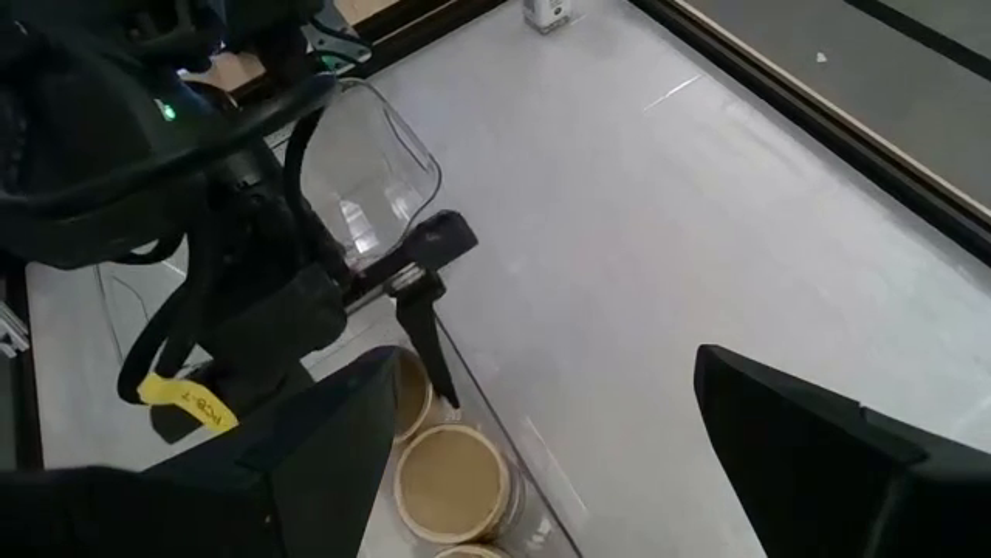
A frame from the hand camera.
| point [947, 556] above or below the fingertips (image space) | below |
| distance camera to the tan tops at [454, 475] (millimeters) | 270 |
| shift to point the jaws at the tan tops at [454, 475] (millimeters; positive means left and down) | 36, 137 |
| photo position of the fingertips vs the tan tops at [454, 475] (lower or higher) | higher |
